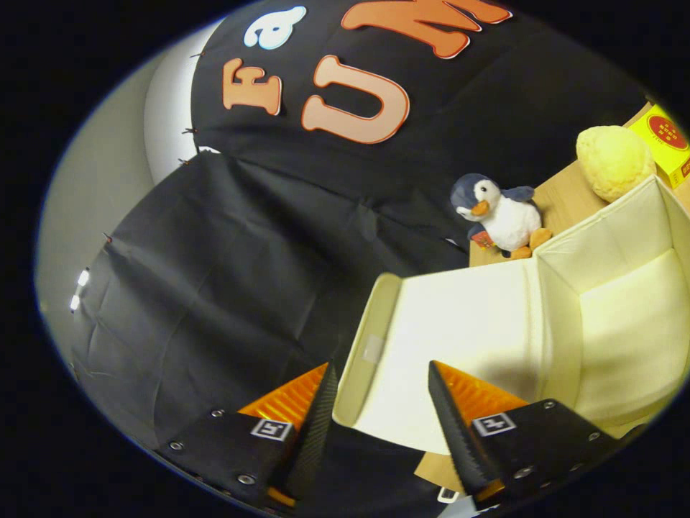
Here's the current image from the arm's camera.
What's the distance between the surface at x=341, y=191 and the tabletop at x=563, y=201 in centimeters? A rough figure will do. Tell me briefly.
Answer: About 74 centimeters.
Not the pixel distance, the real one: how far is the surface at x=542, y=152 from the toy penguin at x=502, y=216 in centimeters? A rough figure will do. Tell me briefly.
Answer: Roughly 30 centimeters.
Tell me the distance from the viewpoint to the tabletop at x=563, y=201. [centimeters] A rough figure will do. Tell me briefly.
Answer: Its depth is about 34 centimeters.
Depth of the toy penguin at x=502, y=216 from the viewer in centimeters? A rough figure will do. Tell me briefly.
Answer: It's about 37 centimeters away.
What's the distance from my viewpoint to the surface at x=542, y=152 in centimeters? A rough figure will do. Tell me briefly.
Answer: Approximately 38 centimeters.
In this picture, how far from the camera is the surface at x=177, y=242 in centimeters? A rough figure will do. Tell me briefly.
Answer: Looks like 68 centimeters.
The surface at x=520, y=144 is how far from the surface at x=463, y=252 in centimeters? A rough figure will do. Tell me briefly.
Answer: I'd say 55 centimeters.
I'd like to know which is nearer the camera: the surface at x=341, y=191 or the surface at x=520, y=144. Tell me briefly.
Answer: It looks like the surface at x=520, y=144 is nearer.
